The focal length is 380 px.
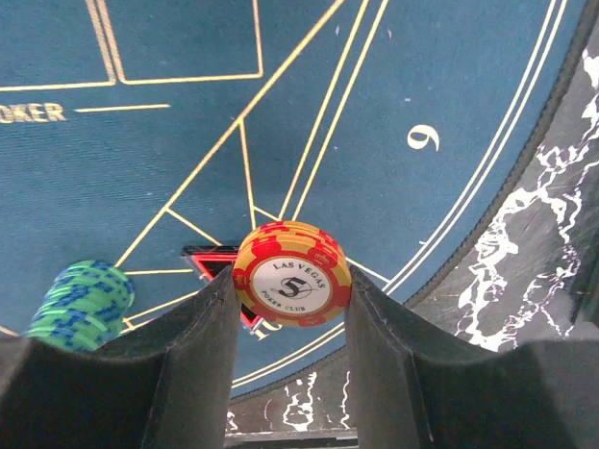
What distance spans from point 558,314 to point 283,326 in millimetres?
184

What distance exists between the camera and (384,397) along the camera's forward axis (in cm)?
8.3

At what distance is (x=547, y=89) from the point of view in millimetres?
167

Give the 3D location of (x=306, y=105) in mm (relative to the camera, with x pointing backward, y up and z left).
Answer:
(-167, 53, -3)

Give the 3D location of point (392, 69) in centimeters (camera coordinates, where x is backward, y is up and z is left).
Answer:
(-16.0, 6.6, -4.0)

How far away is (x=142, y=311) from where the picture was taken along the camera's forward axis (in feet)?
0.748

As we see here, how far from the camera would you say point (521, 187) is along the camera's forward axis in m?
0.198

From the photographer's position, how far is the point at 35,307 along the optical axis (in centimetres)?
22.2

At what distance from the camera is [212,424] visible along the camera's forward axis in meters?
0.097

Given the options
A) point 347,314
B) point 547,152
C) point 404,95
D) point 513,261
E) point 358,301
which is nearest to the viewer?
point 358,301

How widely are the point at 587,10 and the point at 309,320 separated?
16.6 centimetres

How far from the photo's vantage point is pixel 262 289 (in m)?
0.132

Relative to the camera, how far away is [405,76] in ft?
0.530

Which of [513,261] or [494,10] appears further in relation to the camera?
[513,261]

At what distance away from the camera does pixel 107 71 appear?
0.156 m

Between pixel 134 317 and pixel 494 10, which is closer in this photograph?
pixel 494 10

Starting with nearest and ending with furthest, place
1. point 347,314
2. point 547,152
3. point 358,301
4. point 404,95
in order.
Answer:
point 358,301 < point 347,314 < point 404,95 < point 547,152

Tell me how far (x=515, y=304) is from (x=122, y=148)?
0.250 m

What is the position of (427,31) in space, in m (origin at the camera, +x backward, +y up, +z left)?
(-0.152, 0.078, -0.052)

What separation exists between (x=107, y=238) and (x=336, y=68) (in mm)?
145

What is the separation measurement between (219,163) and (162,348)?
0.121 m

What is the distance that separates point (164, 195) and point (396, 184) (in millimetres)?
116

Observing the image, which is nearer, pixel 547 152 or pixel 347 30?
pixel 347 30
